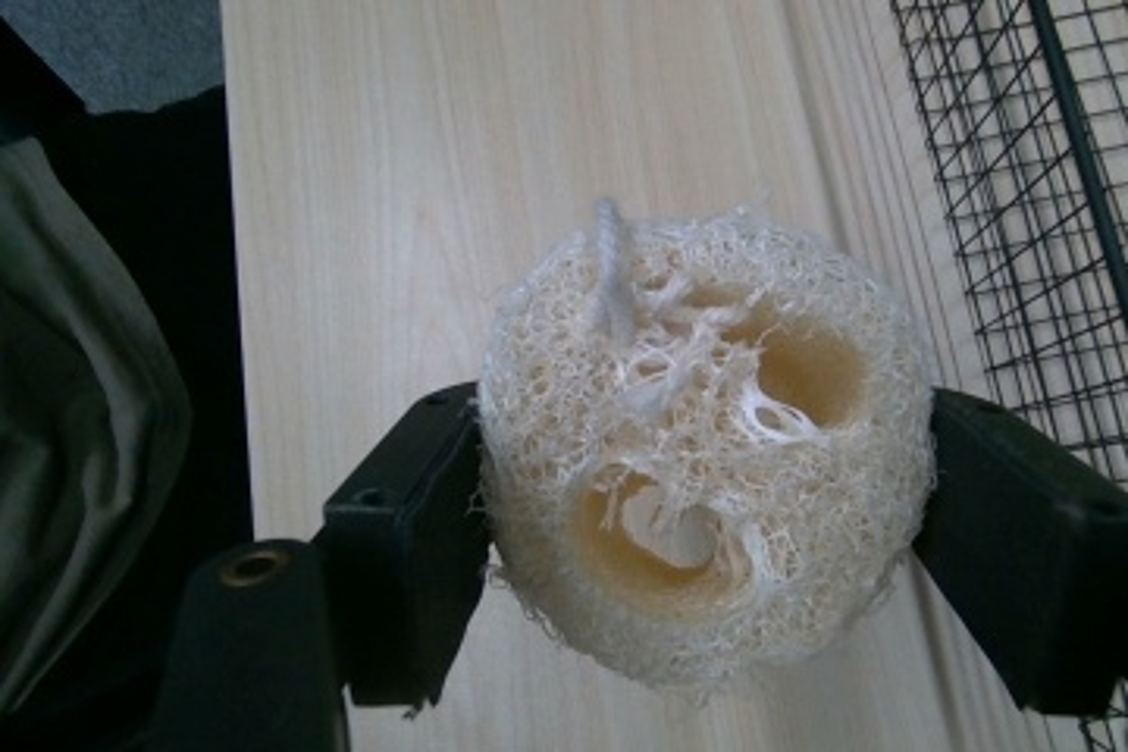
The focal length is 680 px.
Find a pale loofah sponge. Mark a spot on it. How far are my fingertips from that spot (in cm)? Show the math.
Where the fingertips would meet: pixel (688, 415), depth ~ 11.2 cm
Pale loofah sponge: pixel (706, 393), depth ~ 7.3 cm
Ahead = object depth - fingertip depth = 7.3 - 11.2 = -3.9 cm
Right of the fingertips ~ -0.1 cm
Down from the fingertips ~ -0.5 cm
Total distance = sqrt(ahead**2 + right**2 + down**2) = sqrt((-3.9)**2 + (-0.1)**2 + (-0.5)**2) = 3.9 cm
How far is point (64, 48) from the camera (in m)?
1.027
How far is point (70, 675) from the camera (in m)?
0.305
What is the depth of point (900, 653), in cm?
20.5
